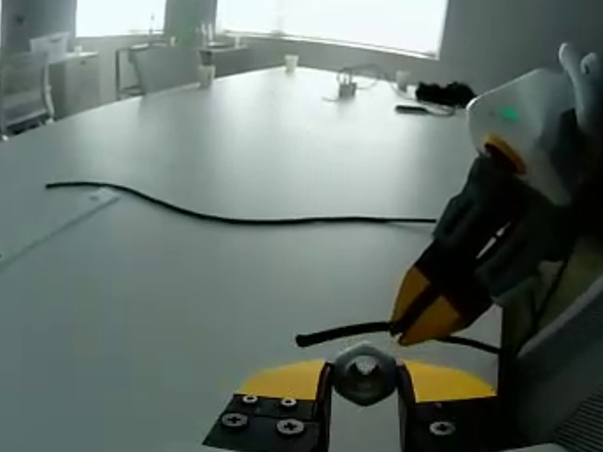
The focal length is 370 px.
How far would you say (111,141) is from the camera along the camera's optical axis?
78.3 centimetres

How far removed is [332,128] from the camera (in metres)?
0.95

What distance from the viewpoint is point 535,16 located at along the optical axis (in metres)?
1.63

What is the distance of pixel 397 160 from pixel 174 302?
22.55 inches

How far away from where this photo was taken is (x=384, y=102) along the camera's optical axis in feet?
4.33

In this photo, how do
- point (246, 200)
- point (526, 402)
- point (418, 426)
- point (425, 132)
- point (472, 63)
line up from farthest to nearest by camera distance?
1. point (472, 63)
2. point (425, 132)
3. point (246, 200)
4. point (526, 402)
5. point (418, 426)

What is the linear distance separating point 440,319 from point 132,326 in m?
0.29

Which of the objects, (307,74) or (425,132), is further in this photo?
(307,74)

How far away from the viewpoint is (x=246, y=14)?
2.72m

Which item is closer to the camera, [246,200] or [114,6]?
[246,200]

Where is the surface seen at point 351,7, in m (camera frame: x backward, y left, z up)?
(-2.304, -0.307, 1.549)

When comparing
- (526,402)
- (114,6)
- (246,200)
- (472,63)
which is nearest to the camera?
(526,402)

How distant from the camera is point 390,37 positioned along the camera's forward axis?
227.3 centimetres

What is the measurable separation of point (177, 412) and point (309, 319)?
0.16 metres

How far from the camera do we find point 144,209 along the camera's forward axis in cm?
53.1

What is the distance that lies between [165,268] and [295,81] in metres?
1.37

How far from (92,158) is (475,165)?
0.74 meters

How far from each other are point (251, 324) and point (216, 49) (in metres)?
2.80

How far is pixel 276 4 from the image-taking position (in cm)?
256.1

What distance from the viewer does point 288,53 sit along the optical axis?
2.63 m

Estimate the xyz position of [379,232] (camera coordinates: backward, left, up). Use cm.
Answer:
(-51.8, -11.0, -0.9)

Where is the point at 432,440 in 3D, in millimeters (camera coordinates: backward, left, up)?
(-66, -26, -47)

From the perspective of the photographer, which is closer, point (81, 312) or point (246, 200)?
point (81, 312)
